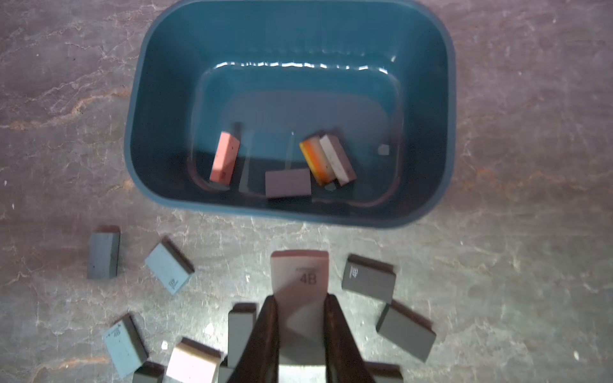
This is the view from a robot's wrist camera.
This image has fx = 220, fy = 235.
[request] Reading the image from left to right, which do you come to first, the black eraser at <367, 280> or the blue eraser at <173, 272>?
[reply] the blue eraser
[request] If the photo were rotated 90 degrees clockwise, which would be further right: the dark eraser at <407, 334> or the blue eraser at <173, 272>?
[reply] the blue eraser
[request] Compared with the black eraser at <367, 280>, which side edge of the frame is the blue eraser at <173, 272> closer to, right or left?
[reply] left
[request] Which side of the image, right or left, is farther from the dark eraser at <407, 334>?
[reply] left
